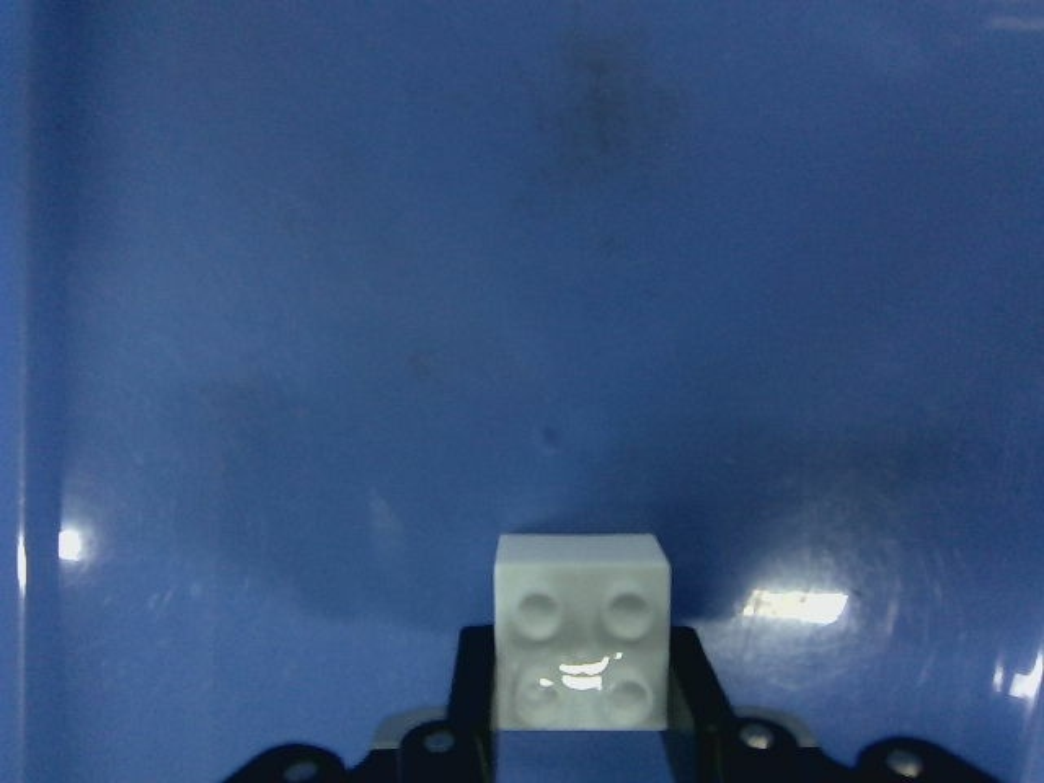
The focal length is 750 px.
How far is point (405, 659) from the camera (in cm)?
15.9
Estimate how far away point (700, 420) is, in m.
0.151
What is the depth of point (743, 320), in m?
0.148
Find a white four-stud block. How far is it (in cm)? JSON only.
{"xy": [581, 635], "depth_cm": 13.6}
